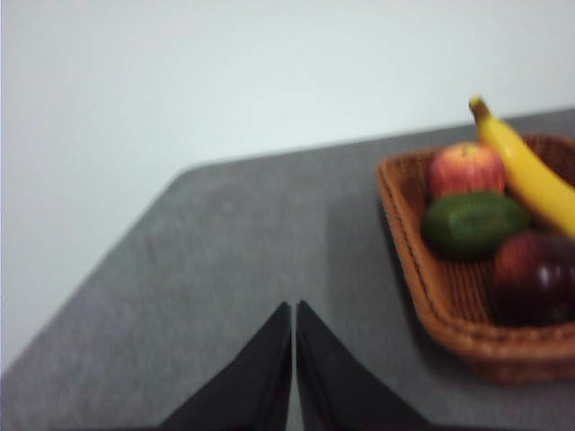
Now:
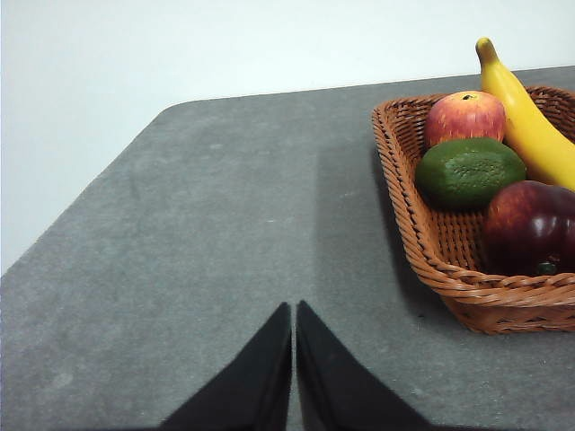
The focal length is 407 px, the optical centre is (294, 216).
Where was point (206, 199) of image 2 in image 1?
[220, 259]
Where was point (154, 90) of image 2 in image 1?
[168, 156]
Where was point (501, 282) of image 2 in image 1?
[510, 334]
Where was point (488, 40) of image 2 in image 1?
[480, 98]
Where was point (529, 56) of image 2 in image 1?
[524, 105]
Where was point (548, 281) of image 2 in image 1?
[556, 331]
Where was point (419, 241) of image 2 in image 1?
[427, 294]
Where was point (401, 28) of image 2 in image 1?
[398, 87]
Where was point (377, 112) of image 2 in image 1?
[380, 169]
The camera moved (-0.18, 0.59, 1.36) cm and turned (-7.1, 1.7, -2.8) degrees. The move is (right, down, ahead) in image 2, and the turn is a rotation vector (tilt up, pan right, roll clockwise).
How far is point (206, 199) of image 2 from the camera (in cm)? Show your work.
In image 1: (220, 259)
Lens distortion: small
Without the rotation = (220, 259) rotated by (7.1, -1.7, 2.8) degrees = (207, 205)
Disparity in y = 205 - 199 = 6 px, too small to triangulate
Estimated depth ≈ 41.7 cm
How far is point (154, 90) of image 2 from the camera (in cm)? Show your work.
In image 1: (168, 156)
Lens distortion: small
Without the rotation = (168, 156) rotated by (7.1, -1.7, 2.8) degrees = (155, 96)
Disparity in y = 96 - 90 = 6 px, too small to triangulate
Estimated depth ≈ 70.9 cm
